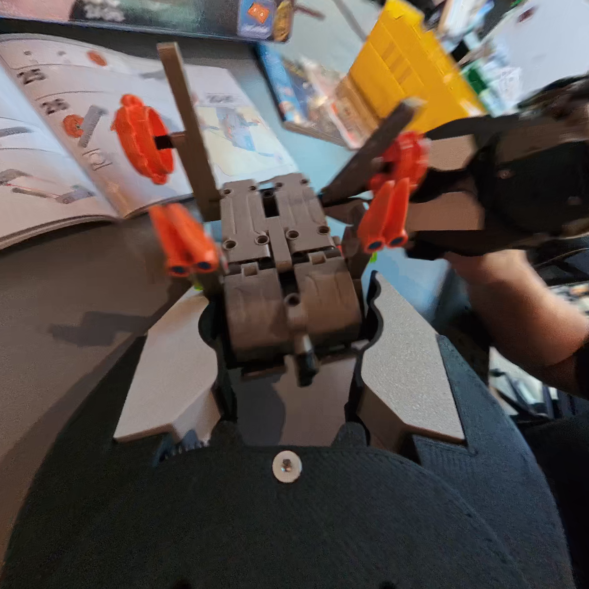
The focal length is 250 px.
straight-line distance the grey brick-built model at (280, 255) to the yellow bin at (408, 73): 49.5 centimetres
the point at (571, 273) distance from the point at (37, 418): 153.8 centimetres
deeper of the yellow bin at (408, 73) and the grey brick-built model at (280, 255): the yellow bin
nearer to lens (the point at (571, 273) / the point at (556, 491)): the point at (556, 491)
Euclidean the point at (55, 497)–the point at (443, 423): 8.6 centimetres
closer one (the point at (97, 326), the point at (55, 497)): the point at (55, 497)
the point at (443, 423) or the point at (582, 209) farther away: the point at (582, 209)
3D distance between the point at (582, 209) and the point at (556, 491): 26.1 centimetres
